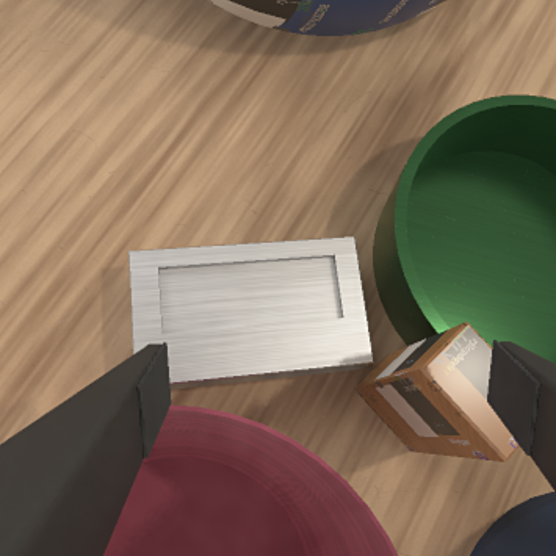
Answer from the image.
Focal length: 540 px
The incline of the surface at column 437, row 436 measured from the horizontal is 90°.
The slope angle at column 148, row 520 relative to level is 0°.
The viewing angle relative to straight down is 17°.
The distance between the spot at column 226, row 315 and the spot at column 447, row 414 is 3.4 inches.
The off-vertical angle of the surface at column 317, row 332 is 90°.
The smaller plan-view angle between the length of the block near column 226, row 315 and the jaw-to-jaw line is 6°.
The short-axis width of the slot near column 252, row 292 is 1.0 inches.
